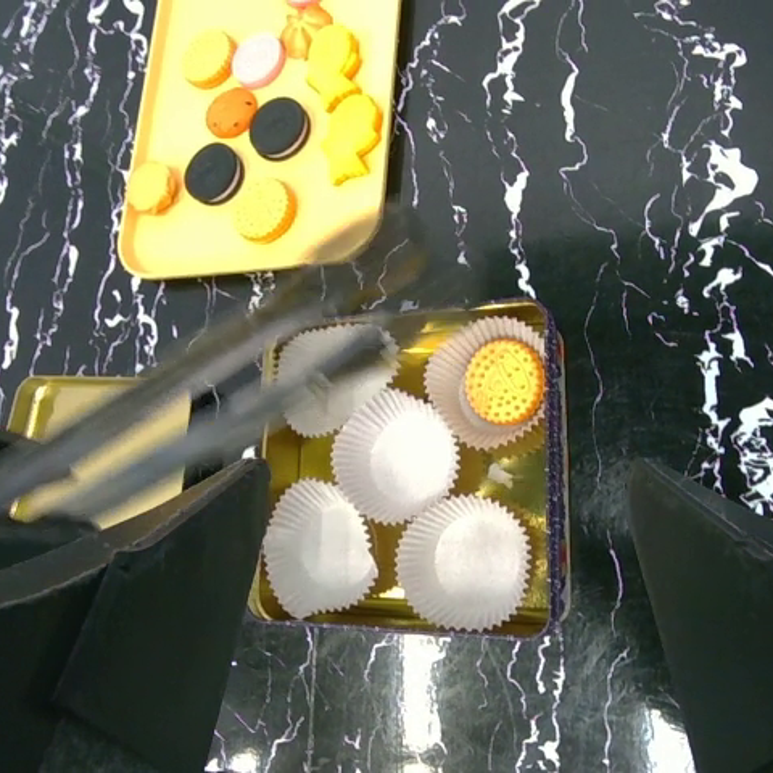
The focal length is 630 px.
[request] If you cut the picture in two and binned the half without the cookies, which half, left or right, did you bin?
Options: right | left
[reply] right
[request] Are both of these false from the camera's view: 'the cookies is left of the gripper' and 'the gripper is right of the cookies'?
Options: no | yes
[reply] no
